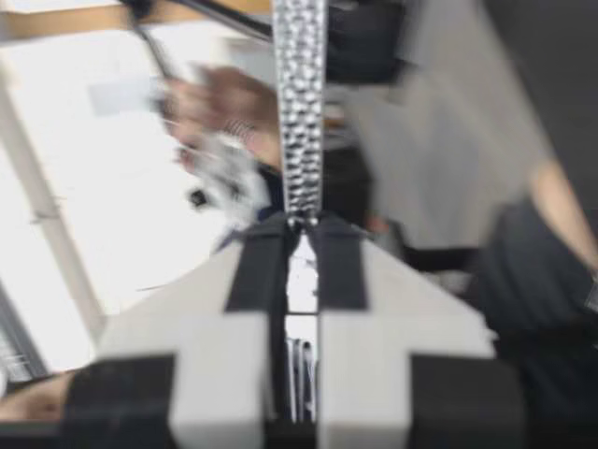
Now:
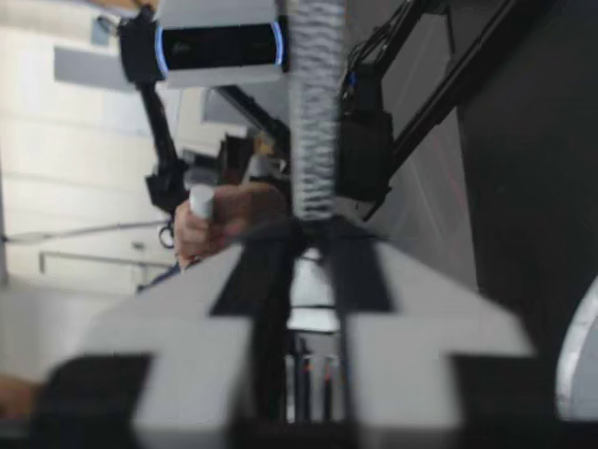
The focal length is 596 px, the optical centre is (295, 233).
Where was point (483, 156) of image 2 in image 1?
out of view
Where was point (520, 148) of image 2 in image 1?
out of view
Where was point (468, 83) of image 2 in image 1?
out of view
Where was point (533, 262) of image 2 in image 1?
[553, 39]
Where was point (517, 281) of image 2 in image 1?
[541, 70]
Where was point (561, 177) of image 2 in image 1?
out of view
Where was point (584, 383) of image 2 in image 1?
out of view
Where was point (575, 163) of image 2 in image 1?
out of view
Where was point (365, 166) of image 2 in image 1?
[367, 50]
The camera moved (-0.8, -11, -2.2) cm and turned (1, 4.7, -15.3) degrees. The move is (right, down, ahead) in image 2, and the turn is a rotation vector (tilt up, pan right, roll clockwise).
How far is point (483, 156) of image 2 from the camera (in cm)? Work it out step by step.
Same point in image 1: out of view, so can't triangulate
Depth ≈ 58.4 cm
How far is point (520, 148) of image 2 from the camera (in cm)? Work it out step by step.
Same point in image 1: out of view, so can't triangulate
Depth ≈ 52.2 cm
